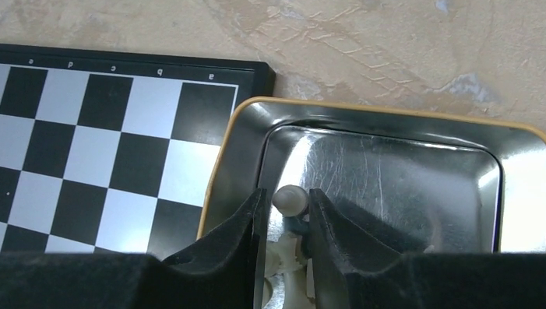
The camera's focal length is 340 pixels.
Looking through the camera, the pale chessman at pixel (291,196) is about 6.6in away.
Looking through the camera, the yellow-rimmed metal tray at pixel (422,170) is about 6.1in away.
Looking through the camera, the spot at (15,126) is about 8.4in away.
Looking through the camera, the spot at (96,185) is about 7.5in away.
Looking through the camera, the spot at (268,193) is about 6.9in away.
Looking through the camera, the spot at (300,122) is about 6.8in away.
